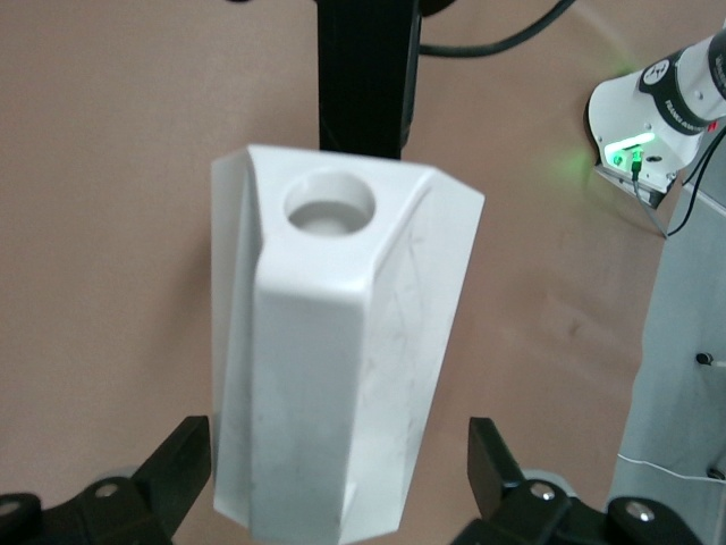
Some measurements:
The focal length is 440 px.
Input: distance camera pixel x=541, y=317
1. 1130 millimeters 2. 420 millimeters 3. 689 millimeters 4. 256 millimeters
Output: 3. 689 millimeters
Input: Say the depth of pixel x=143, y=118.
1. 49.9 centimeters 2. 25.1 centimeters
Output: 1. 49.9 centimeters
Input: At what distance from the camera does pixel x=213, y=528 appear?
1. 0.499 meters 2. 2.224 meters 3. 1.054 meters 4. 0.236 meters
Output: 1. 0.499 meters
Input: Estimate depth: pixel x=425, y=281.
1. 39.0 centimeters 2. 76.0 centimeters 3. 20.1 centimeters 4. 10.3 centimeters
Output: 4. 10.3 centimeters
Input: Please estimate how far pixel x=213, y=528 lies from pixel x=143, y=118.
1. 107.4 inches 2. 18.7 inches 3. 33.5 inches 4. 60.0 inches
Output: 2. 18.7 inches
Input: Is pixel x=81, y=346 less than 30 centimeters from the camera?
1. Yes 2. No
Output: 2. No
